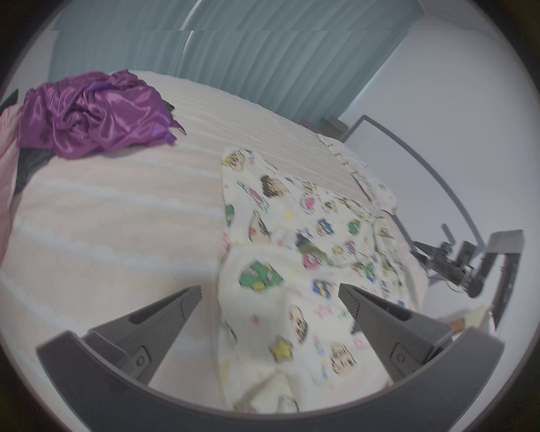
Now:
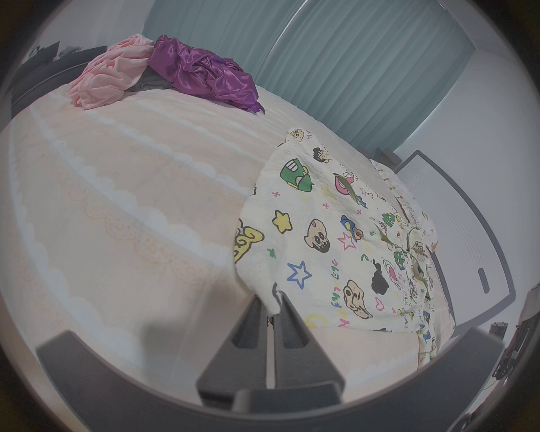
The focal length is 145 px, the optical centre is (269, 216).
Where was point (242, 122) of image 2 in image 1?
[155, 182]
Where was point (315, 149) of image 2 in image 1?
[264, 178]
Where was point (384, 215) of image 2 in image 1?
[349, 225]
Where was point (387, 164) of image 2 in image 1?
[336, 135]
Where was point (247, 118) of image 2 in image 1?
[161, 165]
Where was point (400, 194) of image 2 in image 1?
[355, 168]
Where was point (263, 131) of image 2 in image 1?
[188, 183]
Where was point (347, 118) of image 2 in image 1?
[286, 93]
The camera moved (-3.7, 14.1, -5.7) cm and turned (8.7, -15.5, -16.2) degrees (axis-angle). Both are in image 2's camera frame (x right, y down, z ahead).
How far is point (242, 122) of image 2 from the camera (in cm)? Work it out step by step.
Same point in image 1: (155, 182)
Lens distortion: too large to triangulate
Depth ≈ 26.8 cm
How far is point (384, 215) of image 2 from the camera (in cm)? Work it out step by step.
Same point in image 1: (349, 225)
Lens distortion: too large to triangulate
Depth ≈ 32.5 cm
